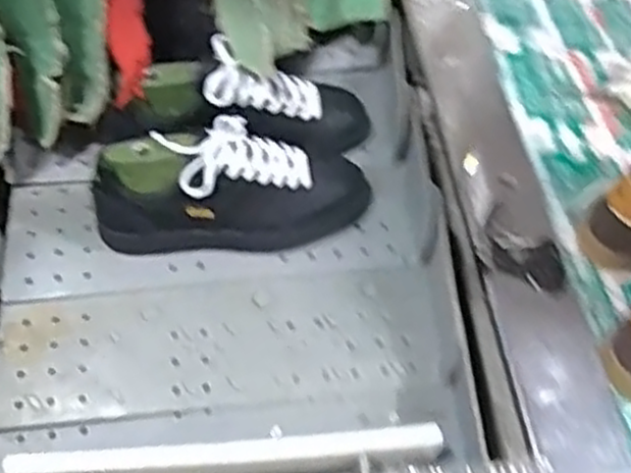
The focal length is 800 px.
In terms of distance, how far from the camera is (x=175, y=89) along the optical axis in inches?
28.27

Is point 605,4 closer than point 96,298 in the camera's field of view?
No

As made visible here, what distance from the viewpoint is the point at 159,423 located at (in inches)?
26.29

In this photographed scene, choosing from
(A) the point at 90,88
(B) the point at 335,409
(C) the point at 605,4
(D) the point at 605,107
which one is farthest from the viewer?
(C) the point at 605,4

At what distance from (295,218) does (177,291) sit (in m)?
0.12

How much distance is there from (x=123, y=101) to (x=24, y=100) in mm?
118

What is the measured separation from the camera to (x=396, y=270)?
74.7cm

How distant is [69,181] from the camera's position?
781 mm

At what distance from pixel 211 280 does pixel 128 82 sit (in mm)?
192

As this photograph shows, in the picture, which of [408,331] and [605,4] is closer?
[408,331]

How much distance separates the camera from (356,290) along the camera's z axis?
2.423ft

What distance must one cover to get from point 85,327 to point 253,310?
14.7 cm

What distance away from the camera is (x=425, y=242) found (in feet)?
2.46

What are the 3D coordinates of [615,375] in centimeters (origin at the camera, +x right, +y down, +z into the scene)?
(26.7, 12.4, 70.9)

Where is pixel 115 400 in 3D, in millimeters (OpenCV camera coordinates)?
(-167, 137, 672)

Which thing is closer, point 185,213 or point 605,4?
point 185,213

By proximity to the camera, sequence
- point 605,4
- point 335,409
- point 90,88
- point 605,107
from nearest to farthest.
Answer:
point 335,409, point 90,88, point 605,107, point 605,4

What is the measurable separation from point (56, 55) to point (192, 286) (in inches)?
9.19

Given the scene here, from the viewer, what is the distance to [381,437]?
1.979 feet

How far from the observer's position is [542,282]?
0.69 meters

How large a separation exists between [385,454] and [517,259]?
0.697 ft

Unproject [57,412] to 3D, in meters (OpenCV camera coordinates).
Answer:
(-0.212, 0.145, 0.661)

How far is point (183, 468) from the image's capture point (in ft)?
1.94
